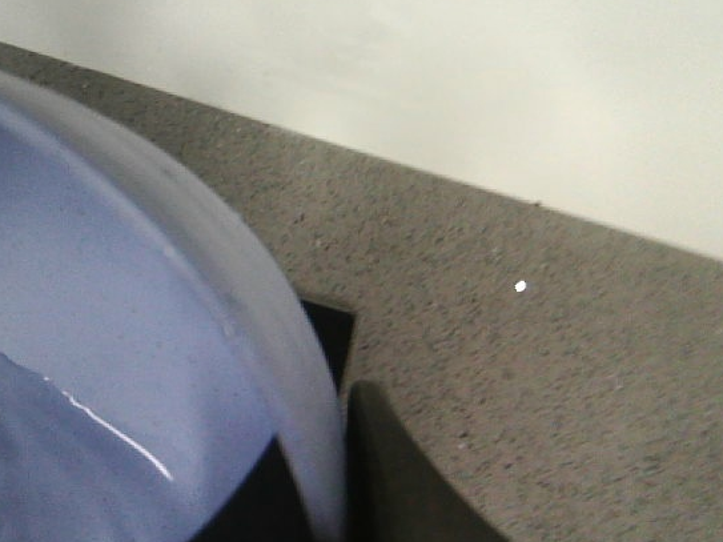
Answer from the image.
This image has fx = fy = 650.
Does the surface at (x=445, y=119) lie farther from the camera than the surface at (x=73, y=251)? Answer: Yes.
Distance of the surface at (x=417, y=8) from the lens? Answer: 31.3 cm or so.
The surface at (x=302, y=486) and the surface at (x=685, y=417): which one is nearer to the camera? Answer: The surface at (x=302, y=486), I think.
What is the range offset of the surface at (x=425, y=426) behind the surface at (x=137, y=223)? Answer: Something like 24.6 cm.
